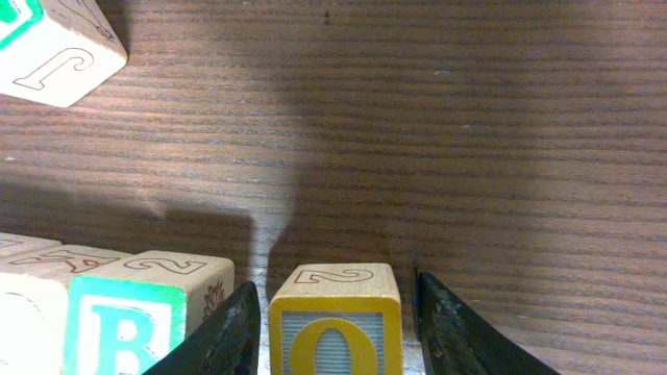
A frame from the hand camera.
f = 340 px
Is the pale block at column 144, row 300 outside the sphere of radius 0.029 metres centered on the gripper fingertips?
Answer:
yes
Left or right: which way does the pale block at column 144, row 300 travel to reach the cube at column 17, row 244 in this shot?
Answer:
left
